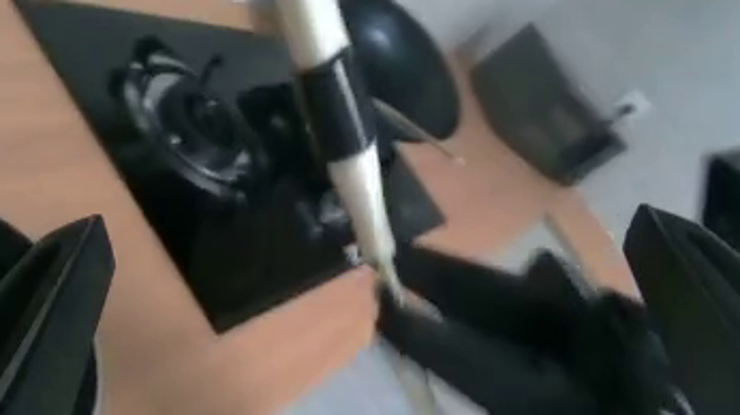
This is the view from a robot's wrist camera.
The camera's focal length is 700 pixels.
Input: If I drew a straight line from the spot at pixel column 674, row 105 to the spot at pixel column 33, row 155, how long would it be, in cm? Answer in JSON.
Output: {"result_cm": 179.4}
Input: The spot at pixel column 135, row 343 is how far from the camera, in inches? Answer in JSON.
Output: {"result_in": 22.6}
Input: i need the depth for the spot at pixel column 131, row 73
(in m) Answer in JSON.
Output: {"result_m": 0.747}
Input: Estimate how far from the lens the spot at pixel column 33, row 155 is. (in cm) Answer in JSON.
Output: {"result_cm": 58.8}
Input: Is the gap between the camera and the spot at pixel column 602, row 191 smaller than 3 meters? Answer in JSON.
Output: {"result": true}
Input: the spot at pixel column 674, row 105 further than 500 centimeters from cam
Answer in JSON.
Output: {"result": false}
